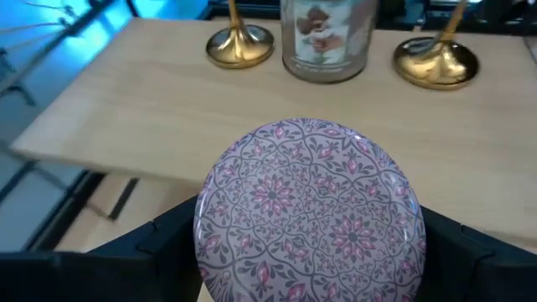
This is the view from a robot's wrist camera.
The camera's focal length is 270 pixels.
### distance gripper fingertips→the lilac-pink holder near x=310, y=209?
Estimated at 3.8 centimeters.

